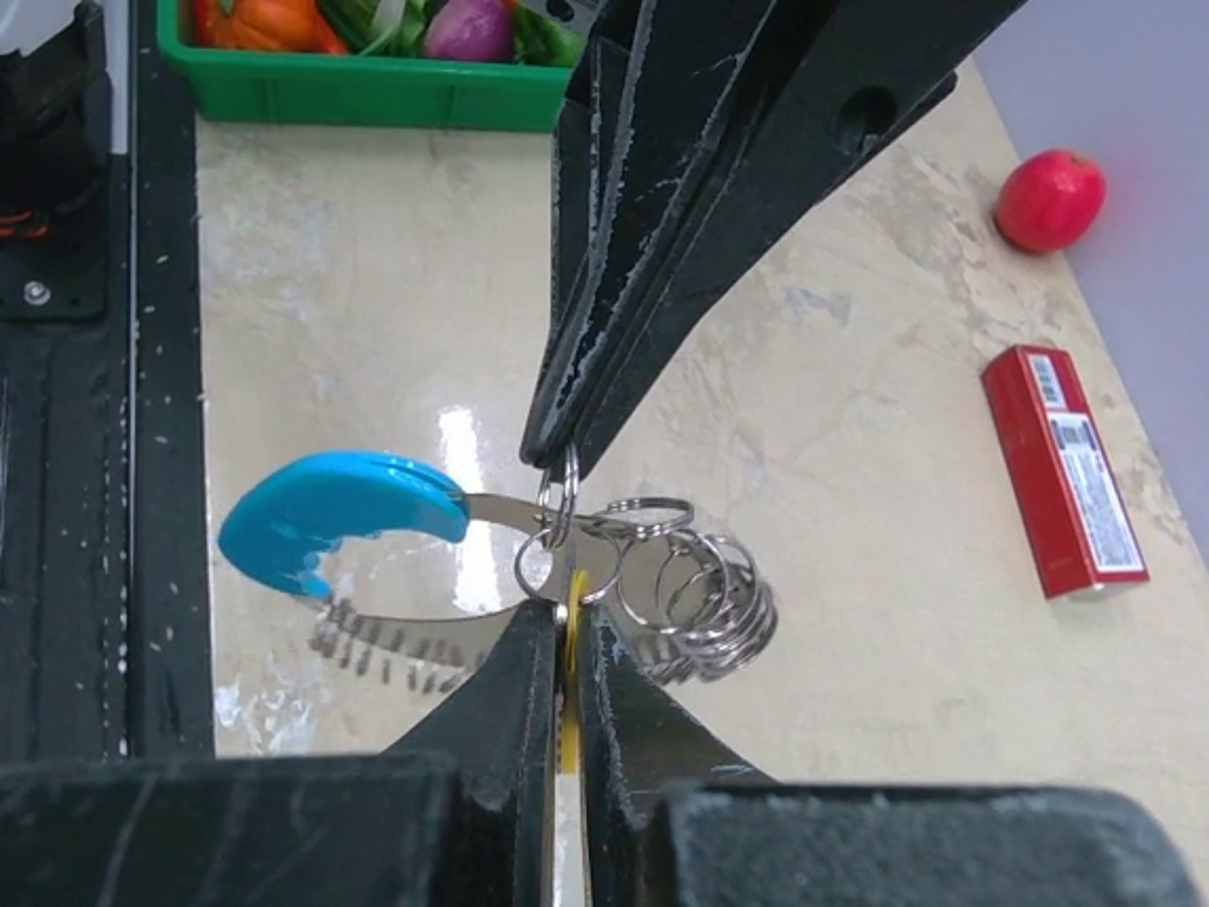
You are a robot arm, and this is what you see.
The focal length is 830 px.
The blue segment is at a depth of 6.8 inches.
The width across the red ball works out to 3.0 inches.
